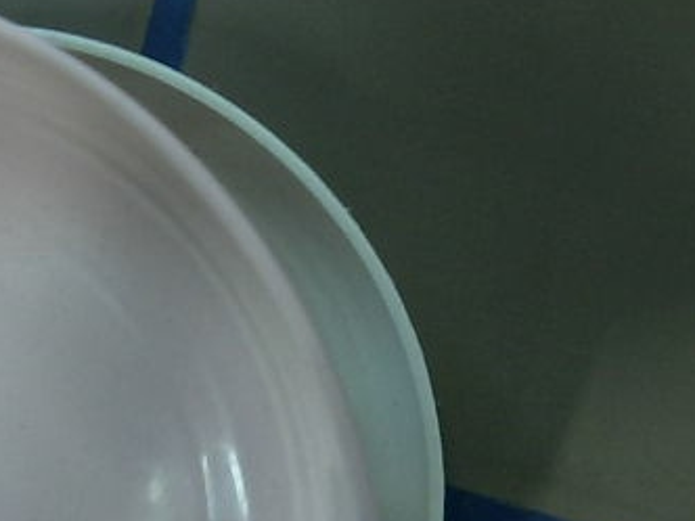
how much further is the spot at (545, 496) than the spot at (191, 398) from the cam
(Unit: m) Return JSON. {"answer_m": 0.060}
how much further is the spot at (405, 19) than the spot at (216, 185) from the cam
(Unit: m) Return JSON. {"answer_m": 0.061}
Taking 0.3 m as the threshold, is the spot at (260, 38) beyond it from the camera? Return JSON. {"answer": false}
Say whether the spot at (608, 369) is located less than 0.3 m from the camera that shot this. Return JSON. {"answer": true}
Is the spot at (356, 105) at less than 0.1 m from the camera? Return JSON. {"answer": false}
